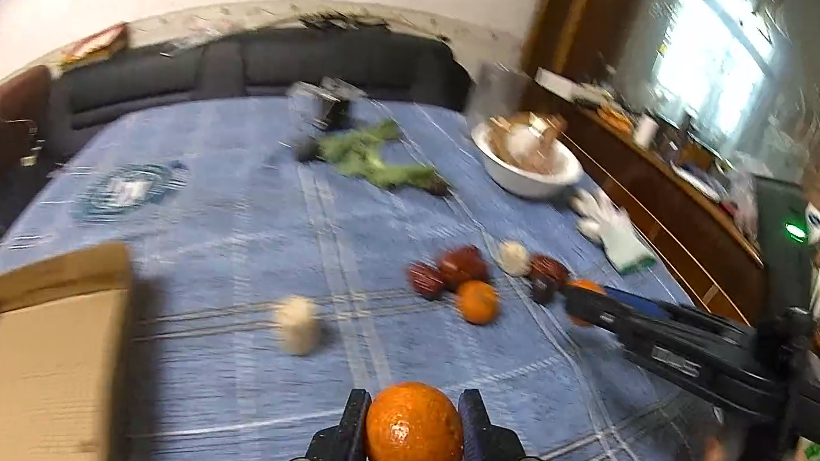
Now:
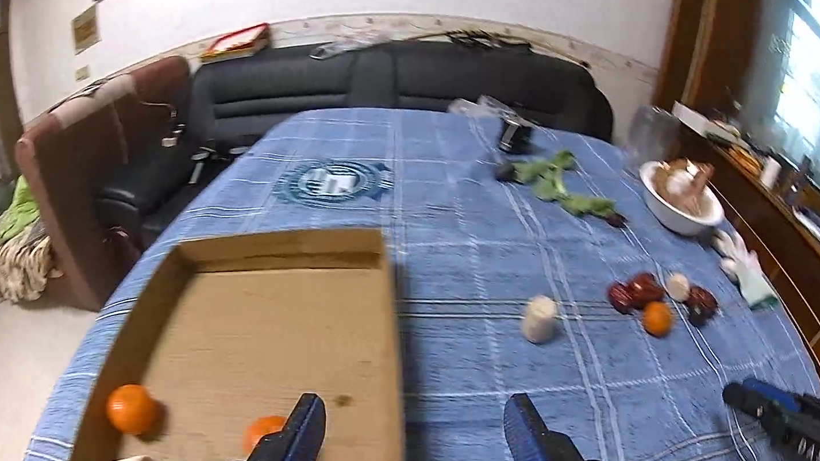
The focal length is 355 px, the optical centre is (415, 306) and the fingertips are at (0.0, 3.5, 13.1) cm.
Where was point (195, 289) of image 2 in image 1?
out of view
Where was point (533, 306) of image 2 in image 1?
[283, 309]
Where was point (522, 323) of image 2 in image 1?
[276, 332]
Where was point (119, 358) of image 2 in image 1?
out of view
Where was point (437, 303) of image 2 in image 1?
[187, 319]
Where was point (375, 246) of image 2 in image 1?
[119, 263]
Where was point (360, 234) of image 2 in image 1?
[107, 251]
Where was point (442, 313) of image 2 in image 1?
[191, 330]
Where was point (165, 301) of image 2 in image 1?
out of view
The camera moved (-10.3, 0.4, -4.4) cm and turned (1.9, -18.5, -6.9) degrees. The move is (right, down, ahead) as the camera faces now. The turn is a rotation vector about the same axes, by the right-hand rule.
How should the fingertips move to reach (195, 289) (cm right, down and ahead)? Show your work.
Match in image 1: out of view, so can't triangulate
Estimated depth ≈ 28.1 cm
Right of the camera ≈ -20.3 cm
Down from the camera ≈ -1.6 cm
Offset = (right, down, depth) − fingertips = (-20.3, -1.6, 28.1) − (0.0, 3.5, 13.1) = (-20.3, -5.1, 15.0) cm
If I closed now, would that point be between the fingertips? no
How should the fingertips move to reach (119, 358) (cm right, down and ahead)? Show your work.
Match in image 1: out of view, so can't triangulate
Estimated depth ≈ 19.1 cm
Right of the camera ≈ -21.8 cm
Down from the camera ≈ 3.8 cm
Offset = (right, down, depth) − fingertips = (-21.8, 3.8, 19.1) − (0.0, 3.5, 13.1) = (-21.8, 0.3, 6.0) cm
If I closed now, would that point be between the fingertips? no
